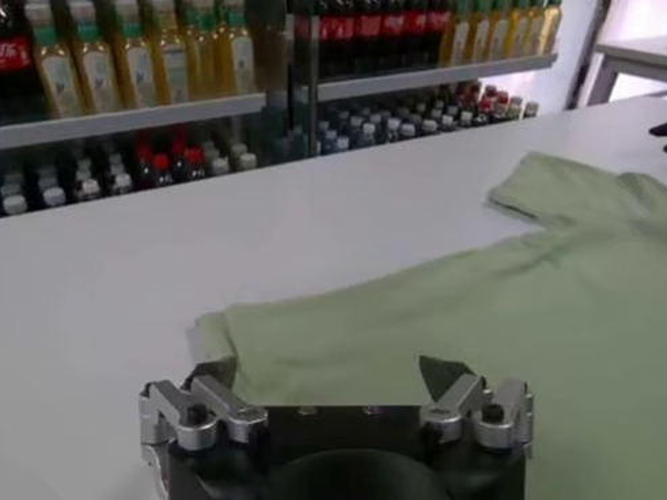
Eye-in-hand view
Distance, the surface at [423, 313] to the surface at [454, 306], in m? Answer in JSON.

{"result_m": 0.026}

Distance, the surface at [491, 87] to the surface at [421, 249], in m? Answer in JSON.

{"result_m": 1.387}

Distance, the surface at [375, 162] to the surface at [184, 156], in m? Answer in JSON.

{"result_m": 0.606}

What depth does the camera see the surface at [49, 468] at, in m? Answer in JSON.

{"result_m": 0.210}

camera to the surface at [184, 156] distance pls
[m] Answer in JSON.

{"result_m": 0.992}

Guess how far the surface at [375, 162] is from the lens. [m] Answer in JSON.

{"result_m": 0.537}

